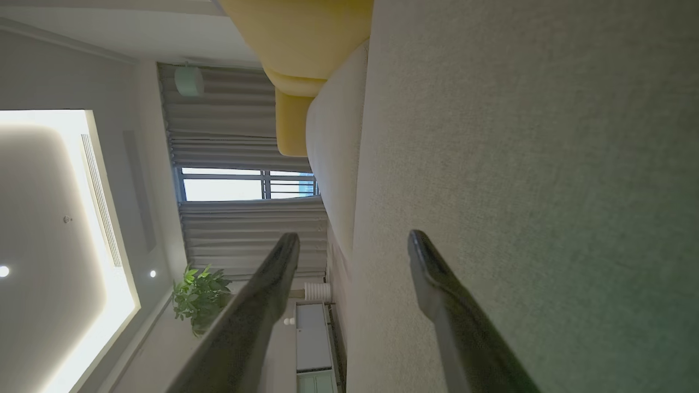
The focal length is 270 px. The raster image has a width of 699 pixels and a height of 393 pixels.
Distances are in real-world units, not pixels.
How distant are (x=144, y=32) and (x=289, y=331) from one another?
3.172 metres

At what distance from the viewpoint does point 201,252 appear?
3993 millimetres

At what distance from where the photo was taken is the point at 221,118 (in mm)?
3414

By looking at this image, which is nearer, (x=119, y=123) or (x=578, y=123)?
(x=578, y=123)

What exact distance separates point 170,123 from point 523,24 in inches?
163.26

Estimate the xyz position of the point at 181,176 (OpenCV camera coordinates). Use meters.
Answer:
(-2.346, -0.588, 3.702)

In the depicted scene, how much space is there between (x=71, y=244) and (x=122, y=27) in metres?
1.931

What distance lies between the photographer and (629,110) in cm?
7.8

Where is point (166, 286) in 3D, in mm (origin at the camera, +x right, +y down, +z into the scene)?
(-2642, 991, 3827)

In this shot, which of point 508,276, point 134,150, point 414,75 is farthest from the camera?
point 134,150

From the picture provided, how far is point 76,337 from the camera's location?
2335mm

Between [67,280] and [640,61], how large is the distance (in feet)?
11.321

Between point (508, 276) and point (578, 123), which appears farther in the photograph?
point (508, 276)

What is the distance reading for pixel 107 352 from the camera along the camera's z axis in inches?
102.12

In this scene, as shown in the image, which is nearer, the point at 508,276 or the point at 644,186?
the point at 644,186

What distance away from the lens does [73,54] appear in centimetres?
217.7

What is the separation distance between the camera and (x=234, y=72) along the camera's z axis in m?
3.270

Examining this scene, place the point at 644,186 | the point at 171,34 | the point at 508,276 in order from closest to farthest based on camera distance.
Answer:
the point at 644,186
the point at 508,276
the point at 171,34

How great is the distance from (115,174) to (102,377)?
205.0cm

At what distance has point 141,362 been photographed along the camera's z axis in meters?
2.758

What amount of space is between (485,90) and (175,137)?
4.129 meters

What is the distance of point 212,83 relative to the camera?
10.724 feet

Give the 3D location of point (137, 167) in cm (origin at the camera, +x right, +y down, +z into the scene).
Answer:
(-256.2, -61.7, 318.5)
